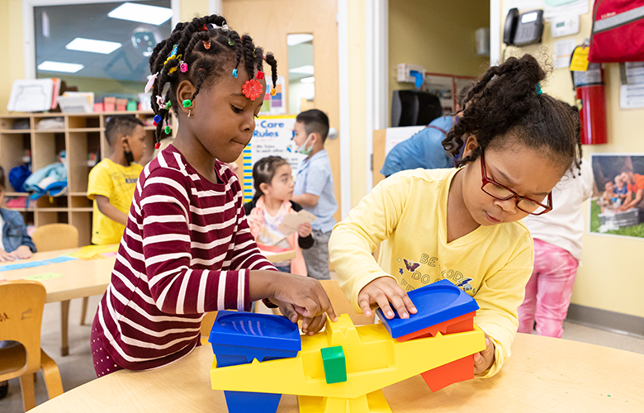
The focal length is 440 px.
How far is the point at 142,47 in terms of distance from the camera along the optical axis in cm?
504

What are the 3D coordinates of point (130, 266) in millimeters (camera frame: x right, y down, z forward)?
(-375, 117, 863)

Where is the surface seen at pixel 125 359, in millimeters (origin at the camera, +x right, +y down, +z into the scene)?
(-392, 305, 879)

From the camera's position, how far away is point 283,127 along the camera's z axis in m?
3.61

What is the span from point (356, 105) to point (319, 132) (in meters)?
1.10

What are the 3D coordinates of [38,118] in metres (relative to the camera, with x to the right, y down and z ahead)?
(-3.22, -1.00, 5.01)

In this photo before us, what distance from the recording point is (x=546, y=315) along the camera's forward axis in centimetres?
230

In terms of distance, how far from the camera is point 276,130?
3619 mm

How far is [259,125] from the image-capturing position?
3643 millimetres

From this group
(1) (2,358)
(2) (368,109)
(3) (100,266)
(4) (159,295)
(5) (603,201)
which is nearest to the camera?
(4) (159,295)

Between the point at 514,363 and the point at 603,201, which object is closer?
the point at 514,363

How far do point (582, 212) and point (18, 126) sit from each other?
5.64 metres

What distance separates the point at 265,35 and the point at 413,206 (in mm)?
3732

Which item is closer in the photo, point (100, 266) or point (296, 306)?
point (296, 306)

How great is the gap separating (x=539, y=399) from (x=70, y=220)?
5130 mm

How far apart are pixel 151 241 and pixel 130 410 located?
285 millimetres

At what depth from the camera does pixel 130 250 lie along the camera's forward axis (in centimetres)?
86

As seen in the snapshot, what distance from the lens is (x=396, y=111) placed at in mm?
4262

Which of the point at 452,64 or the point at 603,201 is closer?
the point at 603,201

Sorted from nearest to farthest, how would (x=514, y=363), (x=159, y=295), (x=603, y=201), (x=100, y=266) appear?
(x=159, y=295)
(x=514, y=363)
(x=100, y=266)
(x=603, y=201)

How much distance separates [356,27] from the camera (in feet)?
14.0

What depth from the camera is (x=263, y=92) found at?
2.85ft

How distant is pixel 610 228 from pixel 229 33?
2.95m
